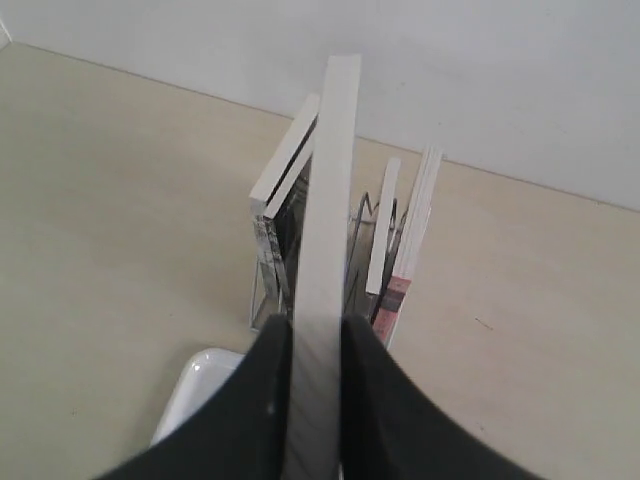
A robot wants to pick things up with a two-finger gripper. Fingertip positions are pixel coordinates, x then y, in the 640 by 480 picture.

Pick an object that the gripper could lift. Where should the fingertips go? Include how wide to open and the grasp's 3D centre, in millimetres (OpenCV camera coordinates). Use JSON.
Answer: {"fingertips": [[362, 234], [401, 240]], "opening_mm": 34, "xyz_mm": [56, 16, 433]}

